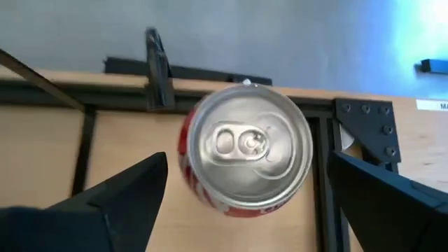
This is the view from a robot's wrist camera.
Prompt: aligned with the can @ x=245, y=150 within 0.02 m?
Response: yes

